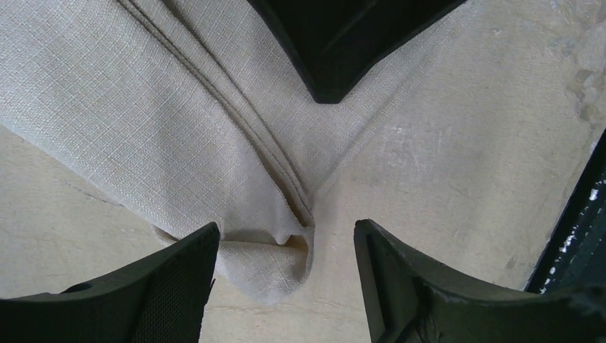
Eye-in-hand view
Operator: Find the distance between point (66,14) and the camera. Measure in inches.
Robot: 5.0
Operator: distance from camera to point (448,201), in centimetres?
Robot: 17.9
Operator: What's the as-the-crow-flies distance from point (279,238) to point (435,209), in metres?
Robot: 0.094
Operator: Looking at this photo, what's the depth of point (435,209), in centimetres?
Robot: 18.0
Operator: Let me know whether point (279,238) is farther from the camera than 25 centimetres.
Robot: no
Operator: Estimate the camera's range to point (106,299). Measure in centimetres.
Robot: 6.5
